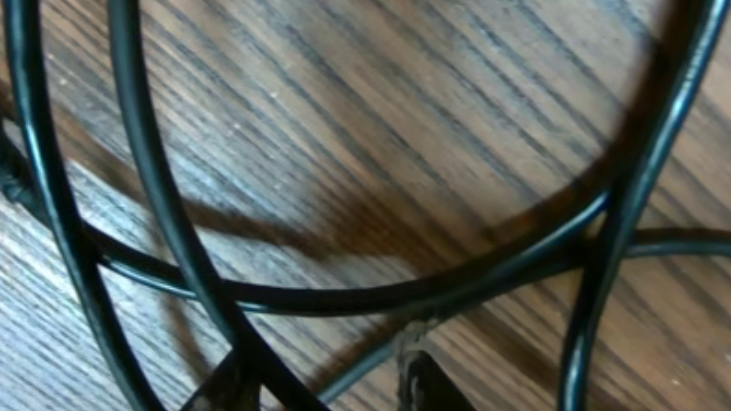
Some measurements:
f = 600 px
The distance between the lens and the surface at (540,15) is 0.096 m.
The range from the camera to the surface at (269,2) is 0.097 m.
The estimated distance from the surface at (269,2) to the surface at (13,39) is 0.041 m.
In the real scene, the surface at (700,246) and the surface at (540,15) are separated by 0.050 m, point to point.
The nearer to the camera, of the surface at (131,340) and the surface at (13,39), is the surface at (13,39).
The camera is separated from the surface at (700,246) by 0.108 m.
